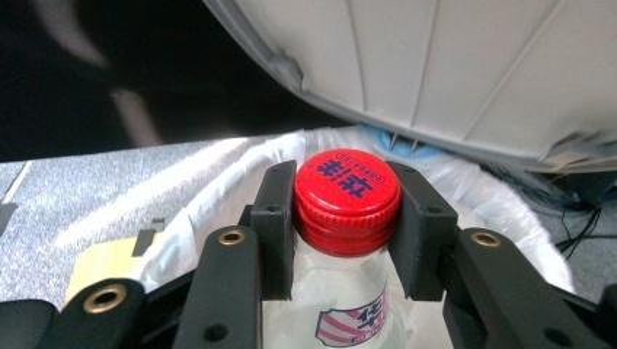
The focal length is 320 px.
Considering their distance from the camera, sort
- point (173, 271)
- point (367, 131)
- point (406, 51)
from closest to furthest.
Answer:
point (406, 51)
point (173, 271)
point (367, 131)

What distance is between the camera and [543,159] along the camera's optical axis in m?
0.17

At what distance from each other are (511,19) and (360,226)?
0.09m

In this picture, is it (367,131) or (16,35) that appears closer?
(367,131)

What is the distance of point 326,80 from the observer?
0.20 m

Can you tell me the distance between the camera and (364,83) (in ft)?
0.61

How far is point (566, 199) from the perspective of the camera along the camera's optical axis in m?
1.37

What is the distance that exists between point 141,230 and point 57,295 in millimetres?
274

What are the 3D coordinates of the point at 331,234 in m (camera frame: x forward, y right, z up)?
(0.084, 0.006, -0.016)

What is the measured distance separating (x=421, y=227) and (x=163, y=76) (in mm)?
1130

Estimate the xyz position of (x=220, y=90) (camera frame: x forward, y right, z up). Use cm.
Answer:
(111.2, -30.6, 29.8)

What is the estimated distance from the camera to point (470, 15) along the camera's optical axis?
0.11 metres

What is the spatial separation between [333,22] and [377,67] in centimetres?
3.5

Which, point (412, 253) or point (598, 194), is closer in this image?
point (412, 253)

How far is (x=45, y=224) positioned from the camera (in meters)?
1.05

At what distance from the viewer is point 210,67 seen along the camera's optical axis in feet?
3.42

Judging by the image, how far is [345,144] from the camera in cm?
23.5

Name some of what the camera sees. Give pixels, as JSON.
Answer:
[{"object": "clear bottle", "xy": [349, 320]}]
